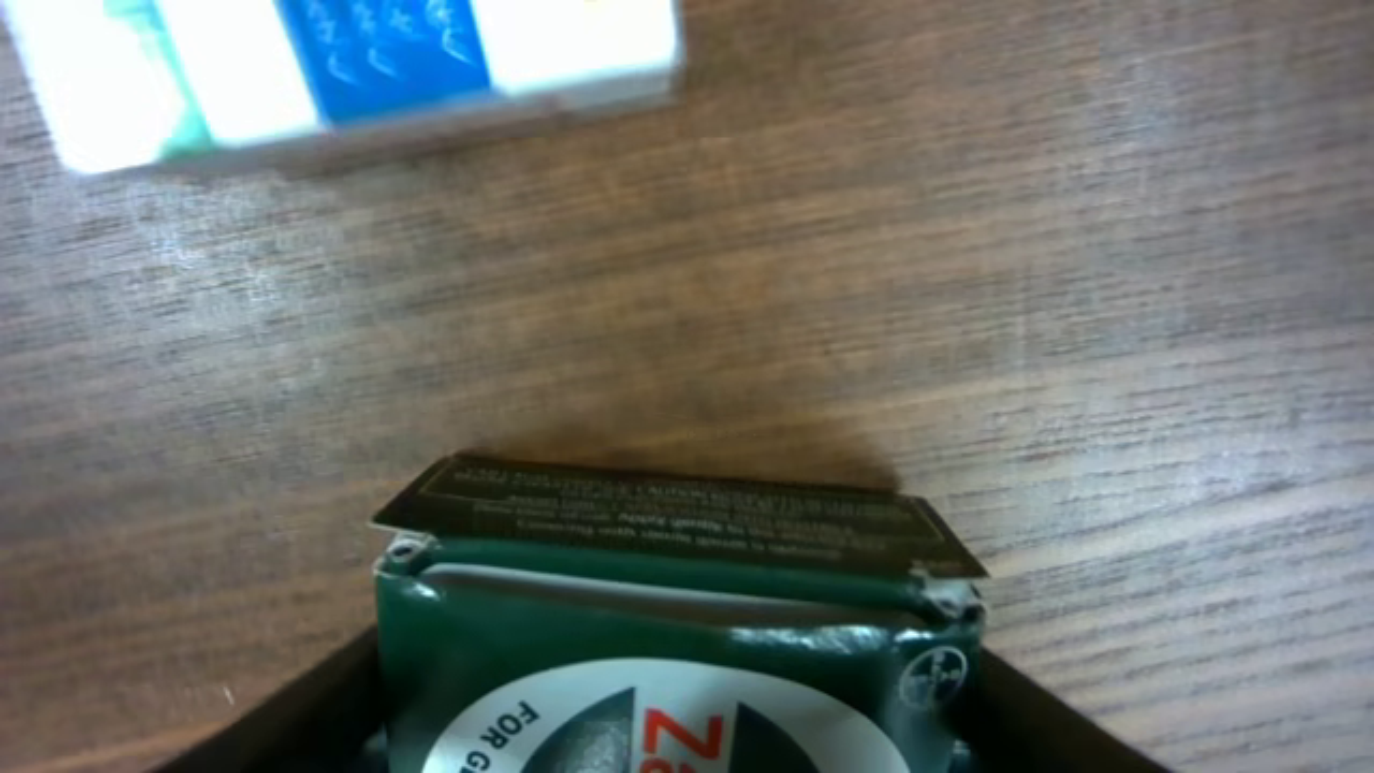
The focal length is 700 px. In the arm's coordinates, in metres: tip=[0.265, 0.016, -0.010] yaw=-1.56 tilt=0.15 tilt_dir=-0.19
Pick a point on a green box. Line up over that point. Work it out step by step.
Green box: pixel (651, 623)
Spot straight below the gripper: (678, 621)
Offset right in the image ≈ -0.004 m
Offset up in the image ≈ 0.019 m
Image right, in the arm's axes = (cos(yaw), sin(yaw)) = (cos(-1.56), sin(-1.56)) = (0.011, -1.000)
Image up, in the arm's axes = (-sin(yaw), cos(yaw)) = (1.000, 0.011)
Move = offset right × image right + offset up × image up = -0.004 × (0.011, -1.000) + 0.019 × (1.000, 0.011) = (0.019, 0.004) m
New position = tip + move = (0.265, 0.016) + (0.019, 0.004) = (0.284, 0.020) m
Length of the move = √(0.019² + 0.004²) = 0.019 m
Already lined up (within 0.02 m)? 0.019 < 0.02, so yes
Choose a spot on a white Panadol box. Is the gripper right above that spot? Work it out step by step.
White Panadol box: pixel (174, 78)
Spot straight below the gripper: (678, 621)
Offset right in the image ≈ -0.040 m
Offset up in the image ≈ 0.067 m
Image right, in the arm's axes = (cos(yaw), sin(yaw)) = (cos(-1.56), sin(-1.56)) = (0.011, -1.000)
Image up, in the arm's axes = (-sin(yaw), cos(yaw)) = (1.000, 0.011)
Move = offset right × image right + offset up × image up = -0.040 × (0.011, -1.000) + 0.067 × (1.000, 0.011) = (0.067, 0.041) m
New position = tip + move = (0.265, 0.016) + (0.067, 0.041) = (0.332, 0.057) m
Length of the move = √(0.067² + 0.041²) = 0.079 m
Lined up (within 0.02 m)? 0.079 ≥ 0.02, so no
